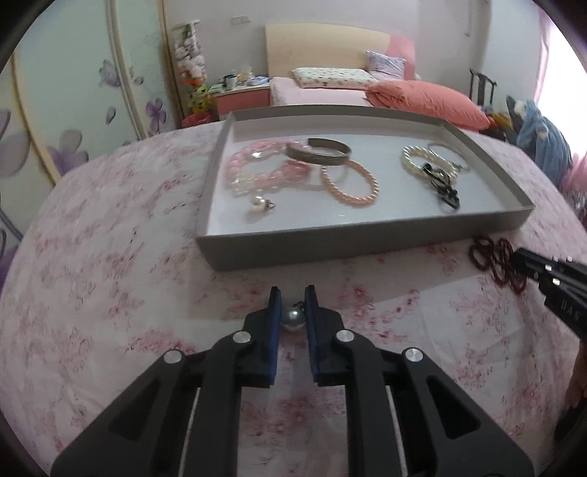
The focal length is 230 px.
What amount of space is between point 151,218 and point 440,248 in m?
0.243

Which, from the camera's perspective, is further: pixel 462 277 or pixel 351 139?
pixel 351 139

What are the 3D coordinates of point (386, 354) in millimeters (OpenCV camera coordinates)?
(33, 41, 67)

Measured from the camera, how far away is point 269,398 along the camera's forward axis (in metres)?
0.093

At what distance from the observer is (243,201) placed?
0.179 meters

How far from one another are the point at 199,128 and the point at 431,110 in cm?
115.3

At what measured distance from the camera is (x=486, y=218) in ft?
0.423

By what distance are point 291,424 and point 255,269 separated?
9.5 centimetres

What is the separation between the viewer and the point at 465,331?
10.5cm

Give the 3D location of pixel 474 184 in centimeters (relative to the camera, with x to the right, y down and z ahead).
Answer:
(22.1, -6.7, 20.2)

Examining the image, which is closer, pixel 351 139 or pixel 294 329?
pixel 294 329

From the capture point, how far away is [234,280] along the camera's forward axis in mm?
137

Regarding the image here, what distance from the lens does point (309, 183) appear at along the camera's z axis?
7.60 inches

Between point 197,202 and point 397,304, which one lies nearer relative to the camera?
point 397,304

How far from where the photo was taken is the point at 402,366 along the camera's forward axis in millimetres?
59

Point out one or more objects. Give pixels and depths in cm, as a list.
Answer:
- grey pearl pendant [292, 320]: 11.5 cm
- bed cover [110, 294]: 12.6 cm

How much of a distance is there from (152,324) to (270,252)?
0.298ft

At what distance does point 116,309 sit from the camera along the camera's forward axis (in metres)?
0.119
